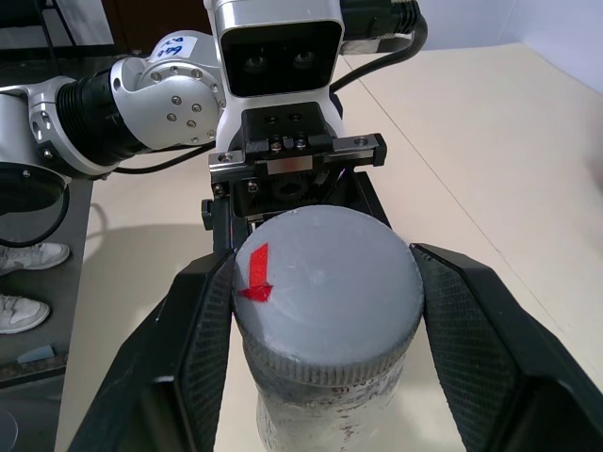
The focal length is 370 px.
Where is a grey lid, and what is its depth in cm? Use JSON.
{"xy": [337, 319], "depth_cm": 8.4}
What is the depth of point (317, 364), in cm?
7.8
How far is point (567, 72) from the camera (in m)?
0.685
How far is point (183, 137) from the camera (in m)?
0.236
